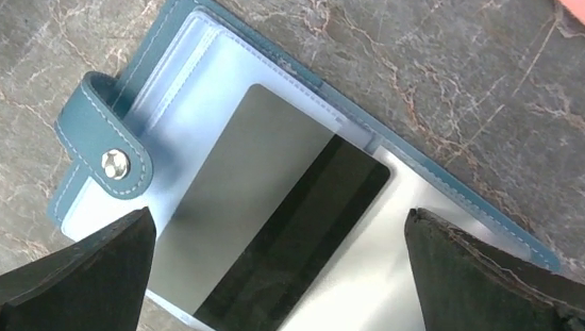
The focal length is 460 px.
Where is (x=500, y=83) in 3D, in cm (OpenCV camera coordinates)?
(6.8, -2.7, 15.2)

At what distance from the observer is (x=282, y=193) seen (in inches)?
6.07

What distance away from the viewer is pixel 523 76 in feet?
0.49

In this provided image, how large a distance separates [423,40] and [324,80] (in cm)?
3.5

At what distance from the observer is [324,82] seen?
157mm

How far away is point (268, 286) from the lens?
0.532 feet

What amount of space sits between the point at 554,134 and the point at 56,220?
0.18 m

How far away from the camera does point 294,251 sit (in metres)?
0.16

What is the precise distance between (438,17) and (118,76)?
0.367 ft

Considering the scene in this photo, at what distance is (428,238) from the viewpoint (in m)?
0.13

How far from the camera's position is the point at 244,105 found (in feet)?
0.49

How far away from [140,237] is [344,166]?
0.07 m

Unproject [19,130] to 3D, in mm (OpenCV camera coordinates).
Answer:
(-104, -14, 173)

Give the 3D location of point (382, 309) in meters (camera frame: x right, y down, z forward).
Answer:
(0.031, 0.050, 0.161)

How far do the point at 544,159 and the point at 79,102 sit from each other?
156 mm

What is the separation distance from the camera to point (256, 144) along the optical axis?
152 millimetres

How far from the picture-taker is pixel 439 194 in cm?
15.6

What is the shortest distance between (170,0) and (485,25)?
4.09 inches
